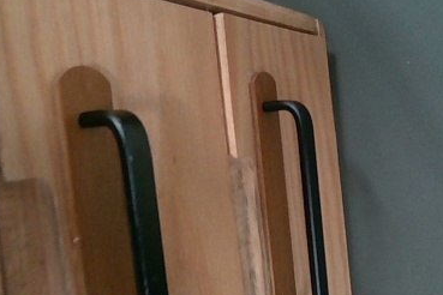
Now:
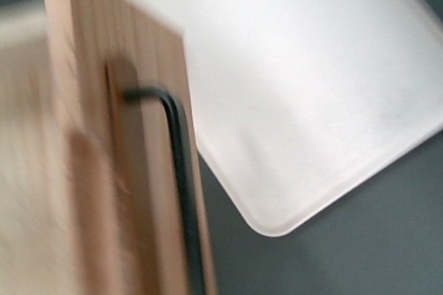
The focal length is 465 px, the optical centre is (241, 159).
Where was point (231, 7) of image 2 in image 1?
out of view
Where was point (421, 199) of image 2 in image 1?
out of view
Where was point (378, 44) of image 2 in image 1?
out of view
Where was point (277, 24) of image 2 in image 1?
out of view
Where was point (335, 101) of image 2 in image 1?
out of view
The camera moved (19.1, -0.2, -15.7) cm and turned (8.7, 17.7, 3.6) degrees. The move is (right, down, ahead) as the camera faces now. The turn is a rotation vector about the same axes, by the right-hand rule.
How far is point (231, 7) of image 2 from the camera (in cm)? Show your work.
Match in image 1: out of view, so can't triangulate
Estimated depth ~ 51.8 cm
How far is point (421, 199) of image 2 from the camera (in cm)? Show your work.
Match in image 1: out of view, so can't triangulate
Estimated depth ~ 46.1 cm
